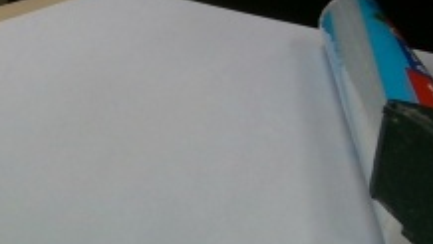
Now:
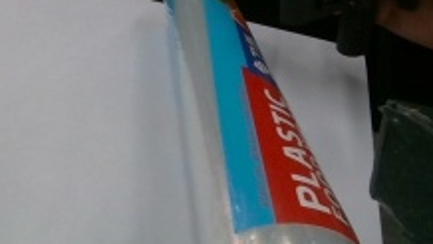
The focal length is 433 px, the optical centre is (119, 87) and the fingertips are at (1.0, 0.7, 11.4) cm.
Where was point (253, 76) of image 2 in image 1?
[417, 76]
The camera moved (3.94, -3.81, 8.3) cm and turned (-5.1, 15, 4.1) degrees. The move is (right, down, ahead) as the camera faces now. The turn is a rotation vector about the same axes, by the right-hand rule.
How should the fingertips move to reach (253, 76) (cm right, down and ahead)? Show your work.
In image 1: (417, 76)
Lens distortion: small
Corrected for the turn = (417, 76) rotated by (5.1, -15, -4.1) degrees = (272, 26)
Disparity in y = 26 − 76 = -50 px
Pixels from centre = 26 − 87 = -61 px
Depth = (focal length × move down − pixels from centre × move ahead) / disparity = (433 × (-3.81) − (-61) × 8.3) / (-50) = (-1649.73 − (-506.3)) / (-50) = -1143.43 / (-50) = 22.9 cm
Right of the camera = (x − centre x) × depth / focal length = (253 − 119) × 22.9 / 433 = 7.1 cm
Down from the camera = (y − centre y) × depth / focal length = (76 − 87) × 22.9 / 433 = -0.6 cm
Offset = (right, down, depth) − fingertips = (7.1, -0.6, 22.9) − (1.0, 0.7, 11.4) = (6.1, -1.3, 11.5) cm
Between the fingers? no
